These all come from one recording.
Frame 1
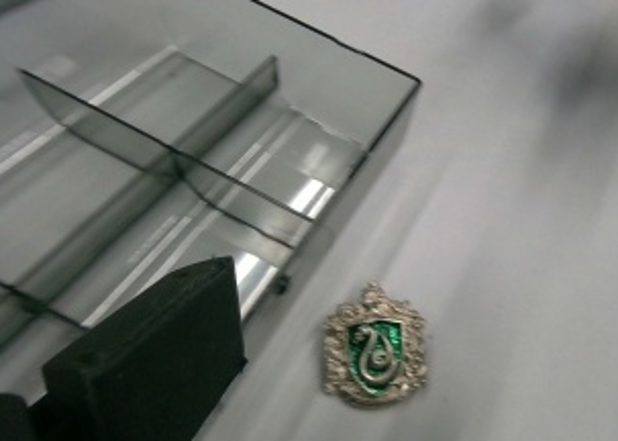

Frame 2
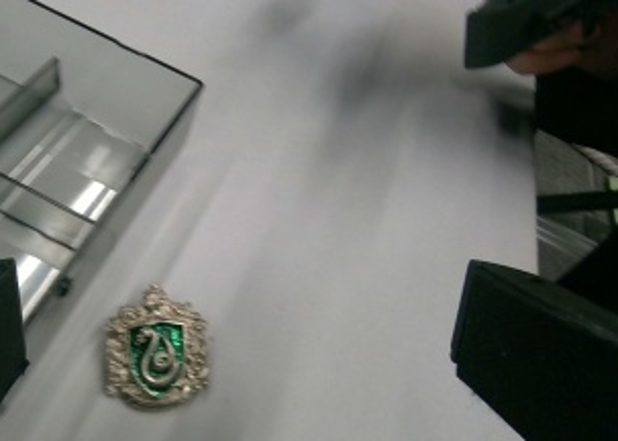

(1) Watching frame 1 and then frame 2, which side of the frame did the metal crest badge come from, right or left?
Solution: right
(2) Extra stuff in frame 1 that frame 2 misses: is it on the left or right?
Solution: left
